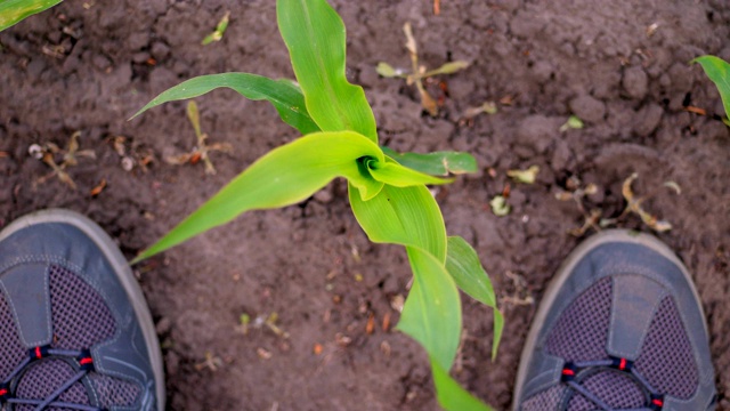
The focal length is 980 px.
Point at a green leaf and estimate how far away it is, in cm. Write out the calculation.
Pixel: (282, 182)
Edges: (134, 262), (373, 143)
Size in the image = √((373 - 134)² + (262 - 143)²) = 267 px
Actual size ≈ 10.9 cm
Distance from the camera = focal length × actual size / size in the image = 980 × 10.9 / 267 = 40.0 cm
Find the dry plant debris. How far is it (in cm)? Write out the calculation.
Pixel: (420, 72)
Edges: (403, 31), (438, 104)
Size in the image = √((438 - 403)² + (104 - 31)²) = 81 px
Actual size ≈ 5.2 cm
Distance from the camera = focal length × actual size / size in the image = 980 × 5.2 / 81 = 62.9 cm
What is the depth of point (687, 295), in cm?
63.7
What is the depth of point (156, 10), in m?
0.62
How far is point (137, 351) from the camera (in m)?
0.64
